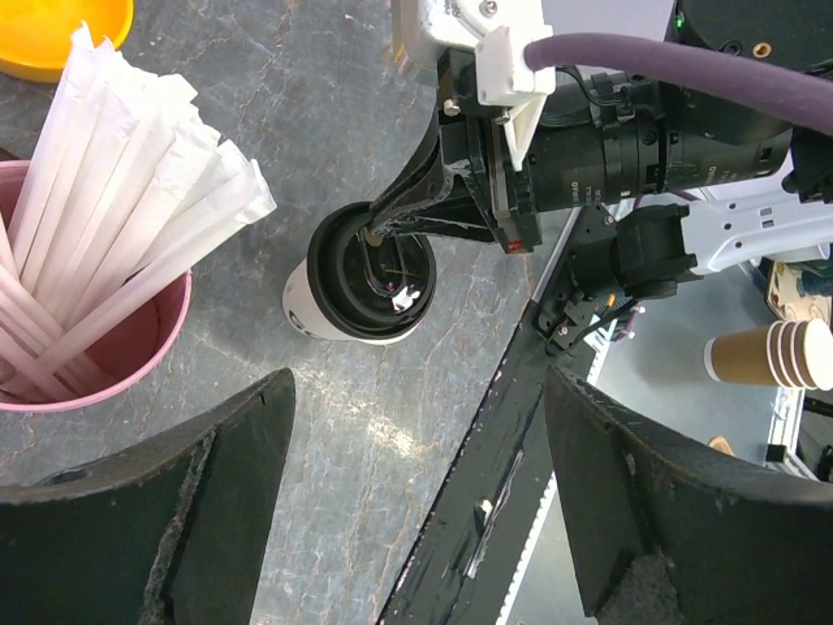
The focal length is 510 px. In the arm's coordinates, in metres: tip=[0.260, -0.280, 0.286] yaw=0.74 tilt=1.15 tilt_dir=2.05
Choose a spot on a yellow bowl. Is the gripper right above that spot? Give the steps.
Yellow bowl: pixel (35, 26)
Spot straight below the gripper: (240, 403)
Offset right in the image ≈ -0.150 m
Offset up in the image ≈ 0.240 m
Image right, in the arm's axes = (cos(yaw), sin(yaw)) = (cos(0.74), sin(0.74)) = (0.738, 0.674)
Image up, in the arm's axes = (-sin(yaw), cos(yaw)) = (-0.674, 0.738)
Move = offset right * image right + offset up * image up = -0.150 * (0.738, 0.674) + 0.240 * (-0.674, 0.738) = (-0.272, 0.076) m
Target = tip + move = (0.260, -0.280) + (-0.272, 0.076) = (-0.012, -0.204) m
Length of the move = sqrt((-0.272)^2 + 0.076^2) = 0.282 m
Lined up (within 0.02 m)? 0.282 >= 0.02, so no
